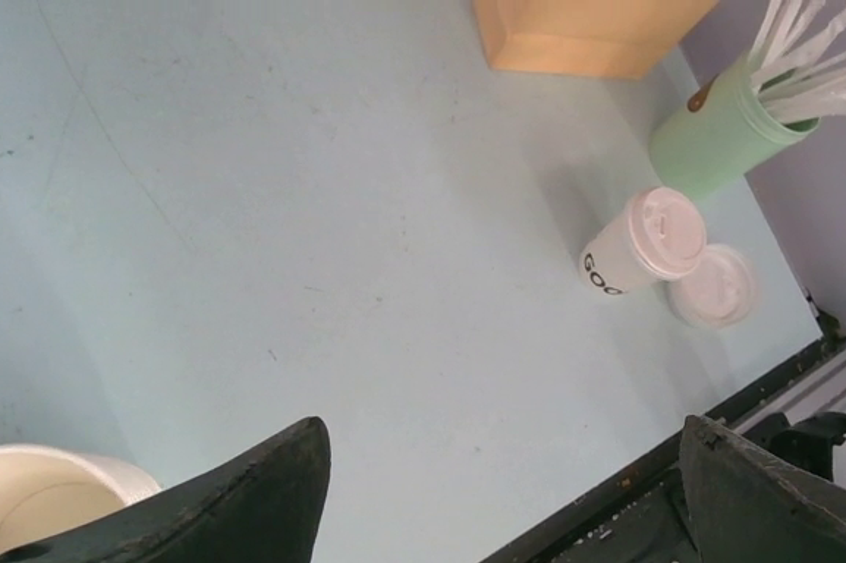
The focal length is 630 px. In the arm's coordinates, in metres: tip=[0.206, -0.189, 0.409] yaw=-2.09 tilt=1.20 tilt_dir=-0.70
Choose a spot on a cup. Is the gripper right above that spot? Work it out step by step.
Cup: pixel (642, 249)
Where the gripper would land: (296, 503)
Error right in the picture ≈ 0.263 m
Error up in the picture ≈ 0.219 m
Picture right, in the arm's axes = (cos(yaw), sin(yaw)) = (cos(-2.09), sin(-2.09)) = (-0.496, -0.868)
Picture up, in the arm's axes = (-sin(yaw), cos(yaw)) = (0.868, -0.496)
Move = error right × picture right + error up × picture up = 0.263 × (-0.496, -0.868) + 0.219 × (0.868, -0.496) = (0.060, -0.337) m
Target = tip + move = (0.206, -0.189) + (0.060, -0.337) = (0.266, -0.526) m
Distance to move = √(0.060² + (-0.337)²) = 0.342 m
Lined up (within 0.02 m)? 0.342 ≥ 0.02, so no
